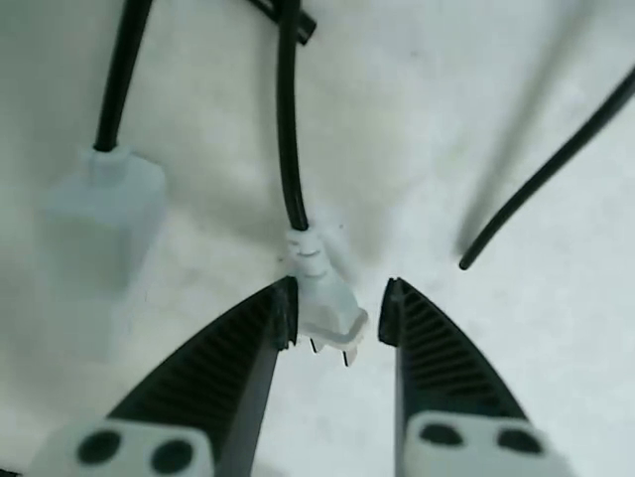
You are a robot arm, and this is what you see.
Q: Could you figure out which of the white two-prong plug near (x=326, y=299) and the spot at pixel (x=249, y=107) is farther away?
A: The white two-prong plug near (x=326, y=299).
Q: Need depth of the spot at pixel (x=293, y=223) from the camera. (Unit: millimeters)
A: 119 millimeters.
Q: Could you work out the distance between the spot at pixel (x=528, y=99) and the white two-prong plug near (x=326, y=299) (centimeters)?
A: 7.1 centimeters.
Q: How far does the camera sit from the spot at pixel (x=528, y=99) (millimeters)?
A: 97 millimeters.
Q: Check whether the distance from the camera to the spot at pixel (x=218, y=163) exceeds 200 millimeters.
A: No.
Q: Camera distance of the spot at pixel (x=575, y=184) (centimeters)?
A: 10.9 centimeters.
